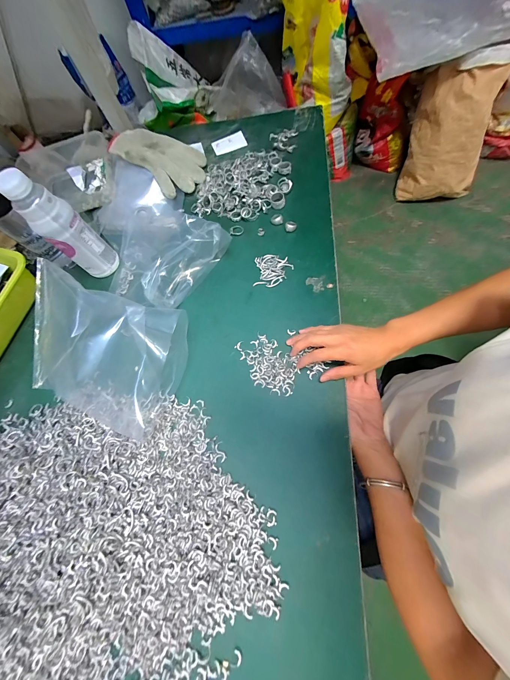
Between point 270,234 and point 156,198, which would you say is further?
point 156,198

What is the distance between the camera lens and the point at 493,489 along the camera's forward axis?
0.173 metres

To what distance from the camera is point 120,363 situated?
1.460ft

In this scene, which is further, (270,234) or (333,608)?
(270,234)

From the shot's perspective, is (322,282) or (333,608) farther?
(322,282)

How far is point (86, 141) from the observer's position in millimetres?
573

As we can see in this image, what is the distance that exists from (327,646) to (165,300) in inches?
19.82

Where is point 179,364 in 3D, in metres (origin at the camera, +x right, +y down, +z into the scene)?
(-0.124, 0.040, 0.416)

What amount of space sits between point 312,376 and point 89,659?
43.9cm

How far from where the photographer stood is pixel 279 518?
0.336m

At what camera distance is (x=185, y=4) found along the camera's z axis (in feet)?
3.710

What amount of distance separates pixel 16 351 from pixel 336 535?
623mm

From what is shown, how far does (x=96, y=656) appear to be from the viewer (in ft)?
1.003

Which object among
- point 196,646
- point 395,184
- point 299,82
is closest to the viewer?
point 196,646

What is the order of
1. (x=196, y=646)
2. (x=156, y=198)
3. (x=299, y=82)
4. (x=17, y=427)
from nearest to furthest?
(x=196, y=646)
(x=17, y=427)
(x=156, y=198)
(x=299, y=82)

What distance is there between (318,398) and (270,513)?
6.54 inches

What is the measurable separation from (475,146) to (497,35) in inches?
13.15

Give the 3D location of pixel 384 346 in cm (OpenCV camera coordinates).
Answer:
(17.9, 1.0, 35.3)

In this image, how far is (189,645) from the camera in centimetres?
30.3

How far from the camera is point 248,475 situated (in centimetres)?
35.9

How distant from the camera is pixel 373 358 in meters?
0.355

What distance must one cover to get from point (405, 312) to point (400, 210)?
568mm

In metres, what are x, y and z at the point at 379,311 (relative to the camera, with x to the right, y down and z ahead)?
(0.576, -0.131, 1.185)
